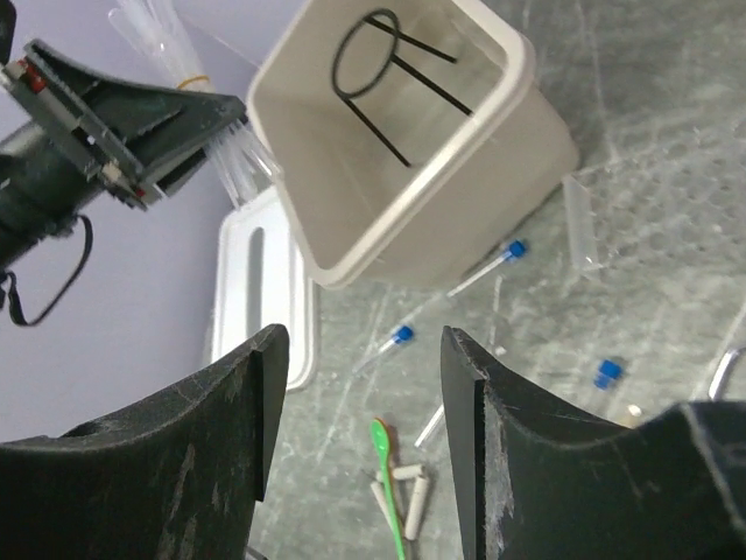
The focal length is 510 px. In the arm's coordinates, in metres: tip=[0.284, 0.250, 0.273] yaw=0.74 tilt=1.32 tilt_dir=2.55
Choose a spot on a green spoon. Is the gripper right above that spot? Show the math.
Green spoon: at (379, 428)
Where the gripper would land: (652, 410)
Error right in the picture ≈ -0.235 m
Error up in the picture ≈ -0.002 m
Picture right, in the arm's axes = (cos(yaw), sin(yaw)) = (cos(0.74), sin(0.74)) = (0.738, 0.674)
Picture up, in the arm's axes = (-sin(yaw), cos(yaw)) = (-0.674, 0.738)
Move = error right × picture right + error up × picture up = -0.235 × (0.738, 0.674) + (-0.002) × (-0.674, 0.738) = (-0.172, -0.160) m
Goal = tip + move = (0.284, 0.250) + (-0.172, -0.160) = (0.112, 0.090) m
Length of the move = √((-0.172)² + (-0.160)²) = 0.235 m
Lined up (within 0.02 m)? 0.235 ≥ 0.02, so no
